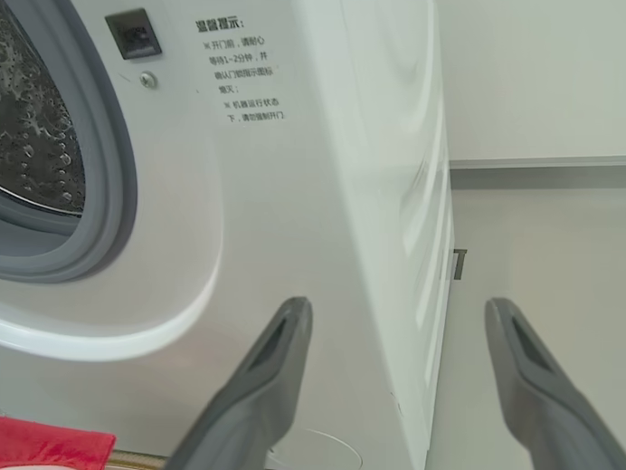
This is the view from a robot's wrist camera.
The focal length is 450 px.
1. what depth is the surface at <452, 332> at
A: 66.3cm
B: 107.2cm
A
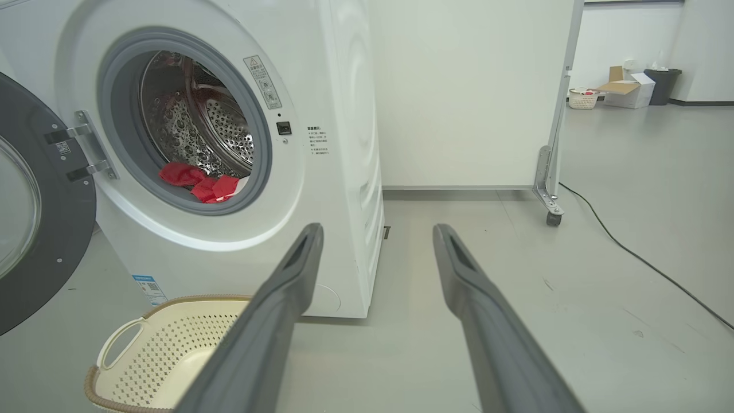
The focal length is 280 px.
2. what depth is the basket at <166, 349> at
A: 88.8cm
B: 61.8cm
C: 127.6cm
B
